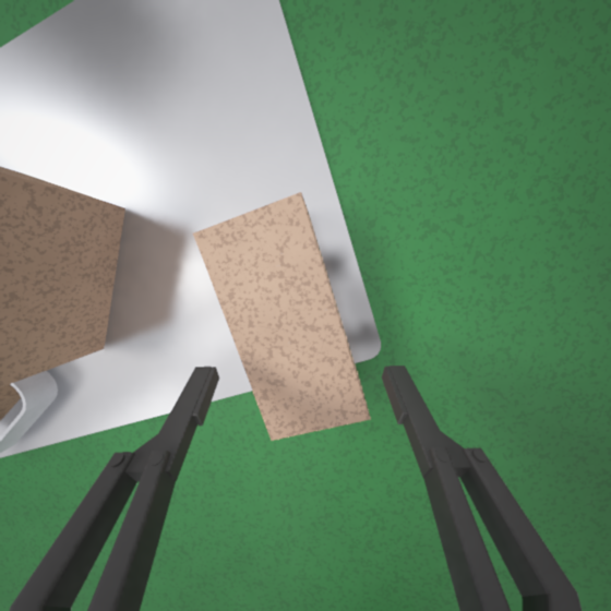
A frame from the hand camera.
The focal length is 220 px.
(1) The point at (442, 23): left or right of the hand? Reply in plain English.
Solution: It's right for the point at (442, 23).
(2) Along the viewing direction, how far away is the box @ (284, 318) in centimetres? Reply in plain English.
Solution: Approximately 13.4 cm.
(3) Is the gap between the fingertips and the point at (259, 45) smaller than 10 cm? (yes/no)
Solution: No.
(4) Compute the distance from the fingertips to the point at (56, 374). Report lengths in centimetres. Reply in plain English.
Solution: Something like 25.0 cm.
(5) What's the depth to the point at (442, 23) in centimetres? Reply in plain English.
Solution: 13.8 cm.
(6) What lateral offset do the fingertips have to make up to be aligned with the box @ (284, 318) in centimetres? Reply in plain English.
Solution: Roughly 1.0 cm to the left for the box @ (284, 318).
